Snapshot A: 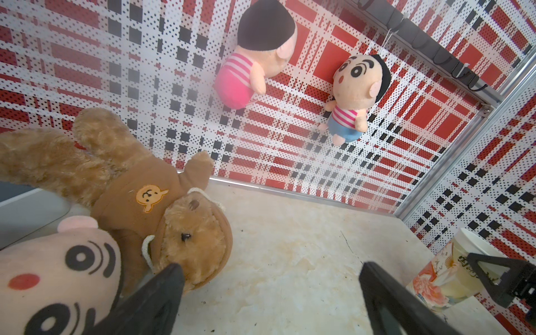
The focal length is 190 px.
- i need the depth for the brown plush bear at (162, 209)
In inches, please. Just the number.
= 10.2
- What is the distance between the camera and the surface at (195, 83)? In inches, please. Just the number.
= 16.3
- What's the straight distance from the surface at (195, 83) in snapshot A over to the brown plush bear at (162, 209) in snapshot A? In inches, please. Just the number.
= 10.7
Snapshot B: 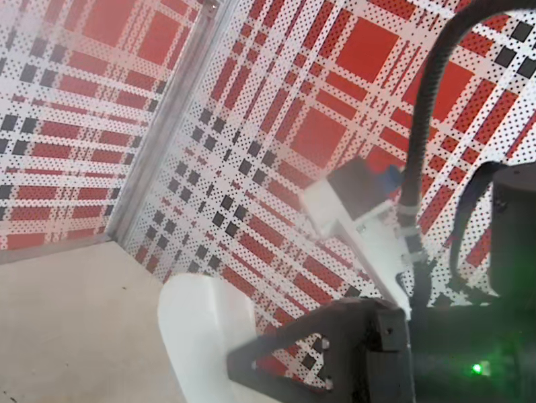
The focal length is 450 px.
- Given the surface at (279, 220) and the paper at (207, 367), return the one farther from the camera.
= surface at (279, 220)
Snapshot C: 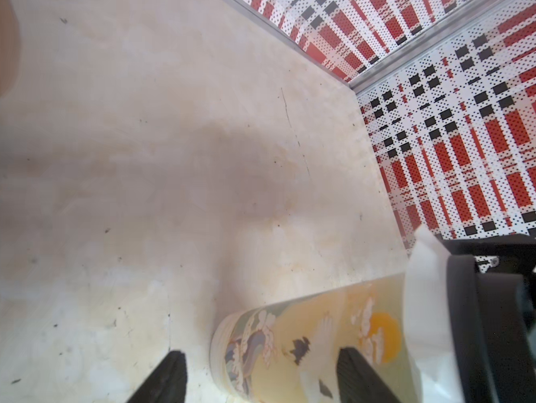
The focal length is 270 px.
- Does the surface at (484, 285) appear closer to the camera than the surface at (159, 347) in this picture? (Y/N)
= Y
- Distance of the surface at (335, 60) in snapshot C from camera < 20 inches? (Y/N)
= N
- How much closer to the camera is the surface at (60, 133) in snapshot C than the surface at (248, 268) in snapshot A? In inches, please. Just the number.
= 5.9
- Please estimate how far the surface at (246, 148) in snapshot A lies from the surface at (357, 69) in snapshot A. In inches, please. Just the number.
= 12.5
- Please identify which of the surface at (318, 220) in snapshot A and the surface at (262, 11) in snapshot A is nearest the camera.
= surface at (262, 11) in snapshot A
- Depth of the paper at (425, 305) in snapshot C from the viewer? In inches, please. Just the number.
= 4.1
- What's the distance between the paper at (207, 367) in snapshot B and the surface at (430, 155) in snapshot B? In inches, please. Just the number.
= 21.3
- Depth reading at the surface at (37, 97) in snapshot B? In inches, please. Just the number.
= 23.1
